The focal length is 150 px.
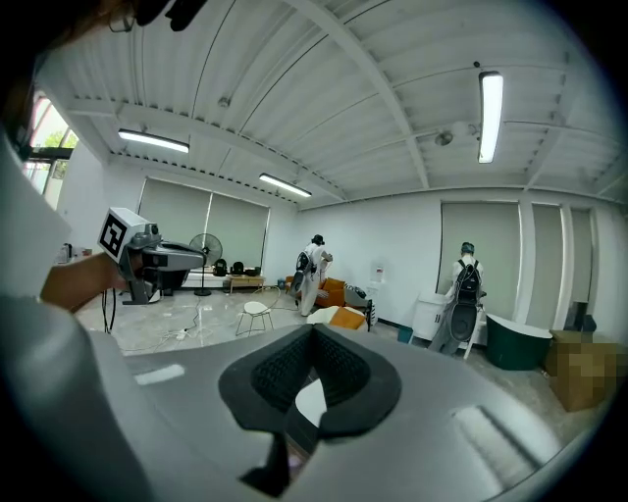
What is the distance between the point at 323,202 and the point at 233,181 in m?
2.567

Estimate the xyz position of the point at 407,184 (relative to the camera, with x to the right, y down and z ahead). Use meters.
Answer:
(1.907, -1.318, 2.542)

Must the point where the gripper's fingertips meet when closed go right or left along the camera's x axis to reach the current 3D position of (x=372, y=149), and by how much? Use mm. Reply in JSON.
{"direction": "right", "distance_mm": 905}

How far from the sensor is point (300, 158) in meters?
2.373

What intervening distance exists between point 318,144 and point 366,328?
2875 millimetres

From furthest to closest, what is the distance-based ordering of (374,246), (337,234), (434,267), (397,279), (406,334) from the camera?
1. (337,234)
2. (374,246)
3. (397,279)
4. (434,267)
5. (406,334)

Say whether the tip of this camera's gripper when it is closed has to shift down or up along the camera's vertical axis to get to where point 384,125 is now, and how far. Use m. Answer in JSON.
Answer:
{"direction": "up", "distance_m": 1.584}

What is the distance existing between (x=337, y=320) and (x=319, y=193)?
318.6cm

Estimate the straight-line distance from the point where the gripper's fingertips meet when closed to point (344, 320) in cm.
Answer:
232.1

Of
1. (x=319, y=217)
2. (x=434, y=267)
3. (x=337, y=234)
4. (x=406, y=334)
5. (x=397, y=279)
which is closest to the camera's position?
(x=406, y=334)

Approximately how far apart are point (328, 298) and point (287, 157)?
9.634 ft

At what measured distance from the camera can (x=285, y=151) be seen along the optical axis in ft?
7.219

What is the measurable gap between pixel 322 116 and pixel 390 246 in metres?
2.655

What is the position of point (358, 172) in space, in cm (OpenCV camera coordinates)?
(88.2, -150.8, 259.4)

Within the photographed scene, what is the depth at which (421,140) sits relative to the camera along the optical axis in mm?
1457

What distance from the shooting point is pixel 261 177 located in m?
2.468

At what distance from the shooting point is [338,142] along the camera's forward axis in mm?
1877

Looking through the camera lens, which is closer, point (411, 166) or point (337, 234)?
point (411, 166)

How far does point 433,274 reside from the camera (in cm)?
232.9

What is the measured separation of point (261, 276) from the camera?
163.13 inches

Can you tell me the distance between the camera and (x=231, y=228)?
3822 mm

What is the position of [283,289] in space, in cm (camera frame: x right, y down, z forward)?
(-95.2, 126.7, 461.4)

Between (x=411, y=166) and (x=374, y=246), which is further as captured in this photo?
(x=374, y=246)

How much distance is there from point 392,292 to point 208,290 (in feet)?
14.155

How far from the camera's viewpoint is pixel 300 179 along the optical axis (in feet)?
10.194

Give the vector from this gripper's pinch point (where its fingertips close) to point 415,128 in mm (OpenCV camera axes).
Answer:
(1275, -1555, 1193)
